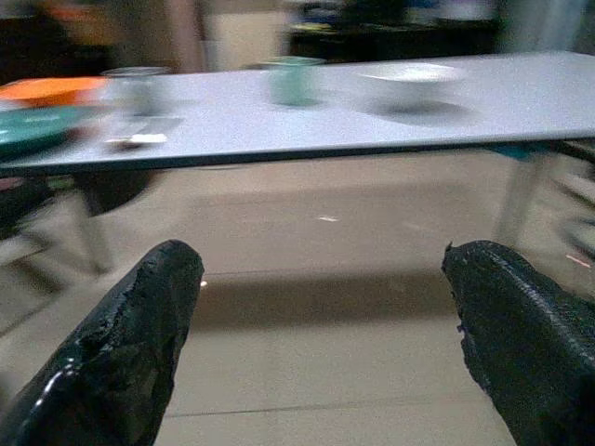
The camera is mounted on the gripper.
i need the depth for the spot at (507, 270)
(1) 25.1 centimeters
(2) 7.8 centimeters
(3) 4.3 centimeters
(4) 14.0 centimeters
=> (2)
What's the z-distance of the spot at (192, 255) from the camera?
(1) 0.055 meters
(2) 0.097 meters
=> (2)
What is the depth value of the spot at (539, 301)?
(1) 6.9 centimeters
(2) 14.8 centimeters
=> (1)
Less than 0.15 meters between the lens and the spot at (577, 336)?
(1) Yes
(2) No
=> (1)
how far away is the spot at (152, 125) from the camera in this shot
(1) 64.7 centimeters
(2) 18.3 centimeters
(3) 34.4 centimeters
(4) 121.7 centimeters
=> (1)
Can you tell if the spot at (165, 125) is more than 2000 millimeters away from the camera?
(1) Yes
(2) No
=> (2)
